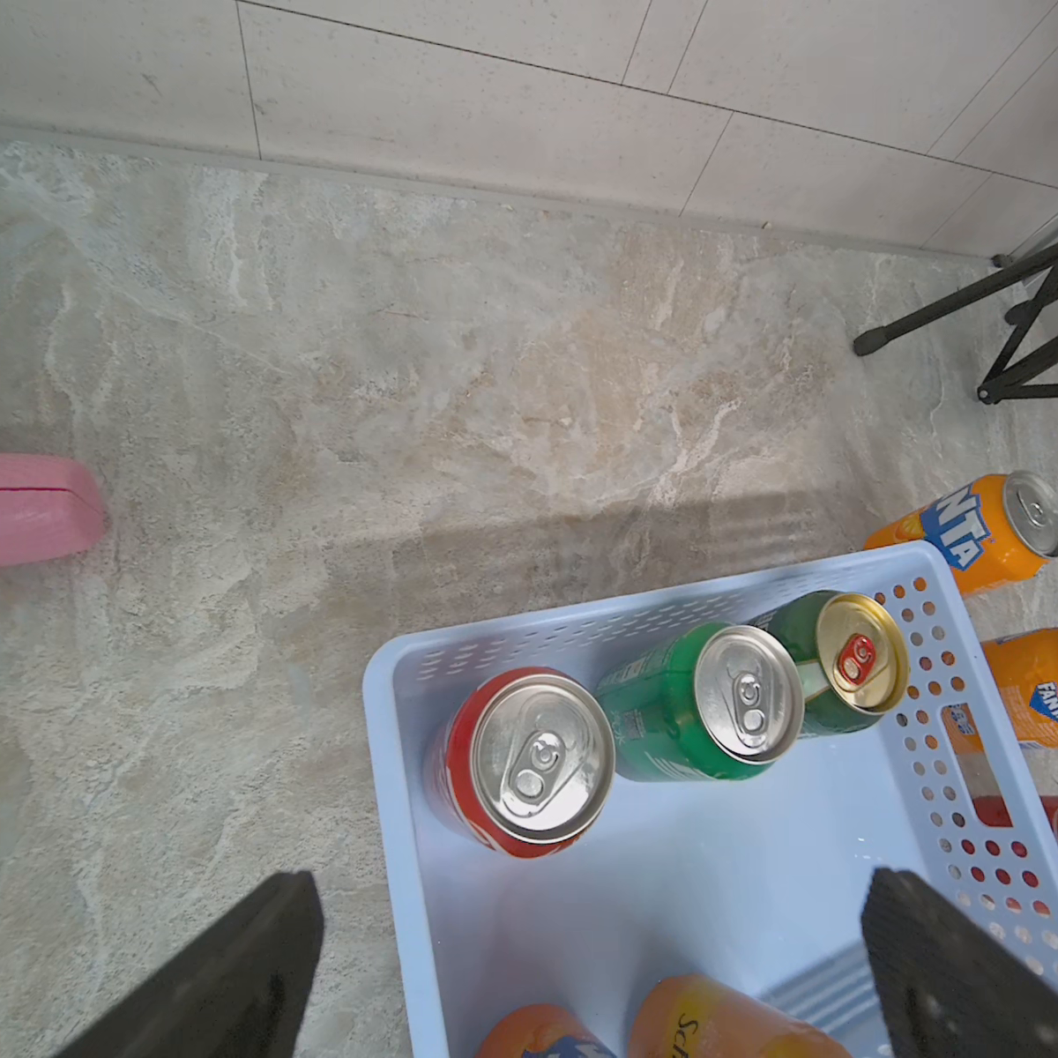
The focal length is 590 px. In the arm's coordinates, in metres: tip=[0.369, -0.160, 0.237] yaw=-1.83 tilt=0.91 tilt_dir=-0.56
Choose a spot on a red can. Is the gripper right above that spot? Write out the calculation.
Red can: at (523, 751)
Going straight down, the gripper lands at: (431, 840)
Error right in the picture ≈ 0.015 m
Error up in the picture ≈ 0.029 m
Picture right, in the arm's axes = (cos(yaw), sin(yaw)) = (cos(-1.83), sin(-1.83)) = (-0.256, -0.967)
Picture up, in the arm's axes = (-sin(yaw), cos(yaw)) = (0.967, -0.256)
Move = error right × picture right + error up × picture up = 0.015 × (-0.256, -0.967) + 0.029 × (0.967, -0.256) = (0.024, -0.022) m
Goal = tip + move = (0.369, -0.160) + (0.024, -0.022) = (0.393, -0.182) m
Length of the move = √(0.024² + (-0.022)²) = 0.033 m
Lined up (within 0.02 m)? 0.033 ≥ 0.02, so no
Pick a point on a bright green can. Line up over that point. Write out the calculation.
Bright green can: at (704, 703)
Going straight down, the gripper lands at: (431, 840)
Error right in the picture ≈ 0.089 m
Error up in the picture ≈ 0.048 m
Picture right, in the arm's axes = (cos(yaw), sin(yaw)) = (cos(-1.83), sin(-1.83)) = (-0.256, -0.967)
Picture up, in the arm's axes = (-sin(yaw), cos(yaw)) = (0.967, -0.256)
Move = error right × picture right + error up × picture up = 0.089 × (-0.256, -0.967) + 0.048 × (0.967, -0.256) = (0.024, -0.098) m
Goal = tip + move = (0.369, -0.160) + (0.024, -0.098) = (0.393, -0.258) m
Length of the move = √(0.024² + (-0.098)²) = 0.101 m
Lined up already (within 0.02 m)? 0.101 ≥ 0.02, so no
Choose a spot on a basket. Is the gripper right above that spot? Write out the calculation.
Basket: at (711, 879)
Going straight down, the gripper lands at: (431, 840)
Error right in the picture ≈ 0.153 m
Error up in the picture ≈ -0.022 m
Picture right, in the arm's axes = (cos(yaw), sin(yaw)) = (cos(-1.83), sin(-1.83)) = (-0.256, -0.967)
Picture up, in the arm's axes = (-sin(yaw), cos(yaw)) = (0.967, -0.256)
Move = error right × picture right + error up × picture up = 0.153 × (-0.256, -0.967) + (-0.022) × (0.967, -0.256) = (-0.060, -0.142) m
Goal = tip + move = (0.369, -0.160) + (-0.060, -0.142) = (0.309, -0.302) m
Length of the move = √((-0.060)² + (-0.142)²) = 0.154 m
Lined up (within 0.02 m)? 0.154 ≥ 0.02, so no
